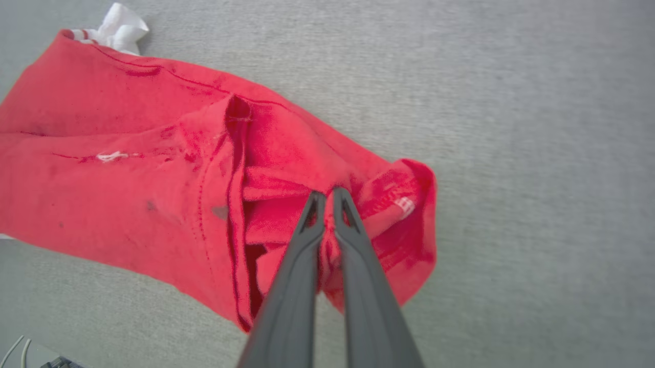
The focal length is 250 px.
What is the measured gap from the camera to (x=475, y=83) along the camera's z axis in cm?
14.5

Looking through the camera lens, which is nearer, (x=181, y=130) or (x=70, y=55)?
(x=181, y=130)

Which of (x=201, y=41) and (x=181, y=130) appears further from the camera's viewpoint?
(x=201, y=41)

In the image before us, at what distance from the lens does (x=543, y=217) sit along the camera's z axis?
0.408 feet

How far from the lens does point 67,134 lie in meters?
0.17

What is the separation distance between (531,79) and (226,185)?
17.8 cm

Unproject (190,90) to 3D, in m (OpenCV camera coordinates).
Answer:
(-0.086, -0.056, 0.156)

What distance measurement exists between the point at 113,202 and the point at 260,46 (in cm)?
13.7

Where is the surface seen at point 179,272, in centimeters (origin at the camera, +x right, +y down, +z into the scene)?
(-8.1, 5.2, 13.7)

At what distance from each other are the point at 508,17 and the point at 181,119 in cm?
20.9

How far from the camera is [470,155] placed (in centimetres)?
13.6

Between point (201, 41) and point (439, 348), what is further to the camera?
point (201, 41)

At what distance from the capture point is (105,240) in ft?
0.46

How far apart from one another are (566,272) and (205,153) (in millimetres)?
188

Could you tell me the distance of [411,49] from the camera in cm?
15.7

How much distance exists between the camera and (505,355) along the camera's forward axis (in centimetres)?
11.4

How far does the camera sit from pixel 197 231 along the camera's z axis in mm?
113

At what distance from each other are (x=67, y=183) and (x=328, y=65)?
6.72 inches

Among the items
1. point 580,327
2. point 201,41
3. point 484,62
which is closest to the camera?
point 580,327

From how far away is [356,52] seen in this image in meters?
0.16

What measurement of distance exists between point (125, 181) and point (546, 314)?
223 mm

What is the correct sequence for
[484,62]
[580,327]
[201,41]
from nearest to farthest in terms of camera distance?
1. [580,327]
2. [484,62]
3. [201,41]

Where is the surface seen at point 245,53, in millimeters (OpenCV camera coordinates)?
(-58, -92, 180)
